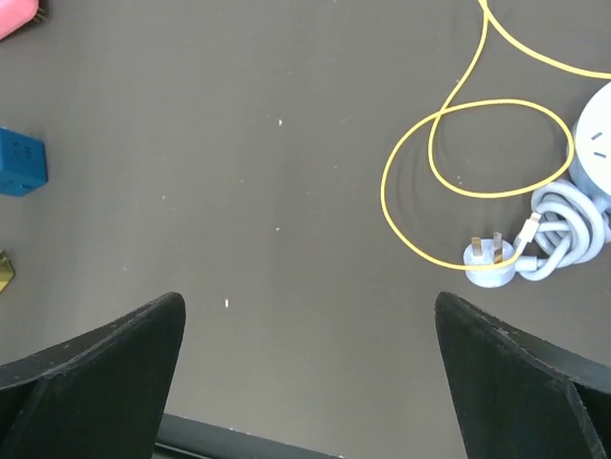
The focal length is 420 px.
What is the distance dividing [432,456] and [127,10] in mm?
594

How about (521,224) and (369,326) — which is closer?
(521,224)

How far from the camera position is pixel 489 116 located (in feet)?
1.109

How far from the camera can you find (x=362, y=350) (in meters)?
0.353

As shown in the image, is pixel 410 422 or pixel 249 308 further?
pixel 249 308

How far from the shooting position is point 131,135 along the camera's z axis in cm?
49.9

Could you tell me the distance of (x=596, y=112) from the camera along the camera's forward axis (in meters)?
0.280

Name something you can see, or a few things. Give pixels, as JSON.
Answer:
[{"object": "looping wire", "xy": [480, 143]}]

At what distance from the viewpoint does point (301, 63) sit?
419 mm

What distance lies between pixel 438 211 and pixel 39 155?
50.1 cm

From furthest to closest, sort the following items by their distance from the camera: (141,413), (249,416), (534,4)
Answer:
(249,416) > (534,4) > (141,413)

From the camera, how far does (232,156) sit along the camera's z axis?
17.16 inches

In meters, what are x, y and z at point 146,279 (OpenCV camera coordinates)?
(-0.174, 0.055, 0.460)

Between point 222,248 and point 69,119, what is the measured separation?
29.9cm

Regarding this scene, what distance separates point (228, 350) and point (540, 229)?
29.3 centimetres

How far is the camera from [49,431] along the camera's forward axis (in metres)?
0.074

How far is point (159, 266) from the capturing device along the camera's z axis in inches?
17.88

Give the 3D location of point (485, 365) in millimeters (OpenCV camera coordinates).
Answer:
(45, 34, 103)
